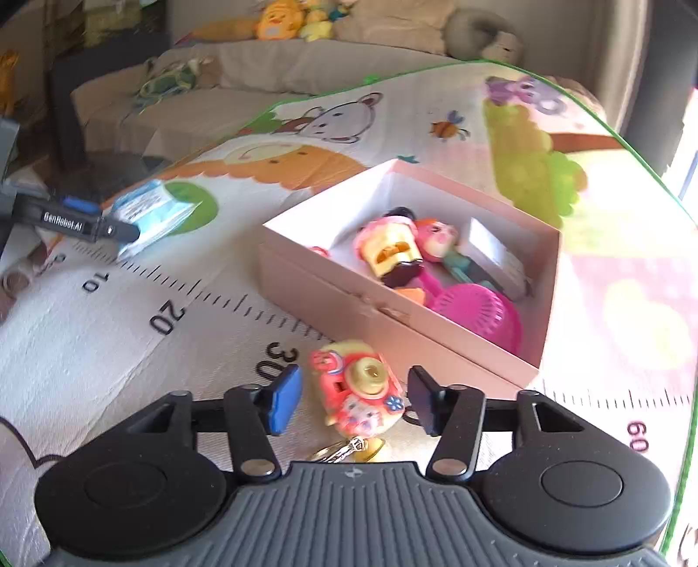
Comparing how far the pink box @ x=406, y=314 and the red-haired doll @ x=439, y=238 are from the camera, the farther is the red-haired doll.
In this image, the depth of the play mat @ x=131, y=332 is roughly 0.211 metres.
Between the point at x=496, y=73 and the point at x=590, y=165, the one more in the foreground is the point at x=590, y=165.
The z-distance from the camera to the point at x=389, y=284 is 0.258 metres.
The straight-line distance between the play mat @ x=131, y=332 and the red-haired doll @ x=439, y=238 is 0.275 metres.
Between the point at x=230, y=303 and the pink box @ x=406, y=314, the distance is 0.145 metres.
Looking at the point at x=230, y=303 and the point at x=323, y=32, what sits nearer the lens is the point at x=230, y=303.
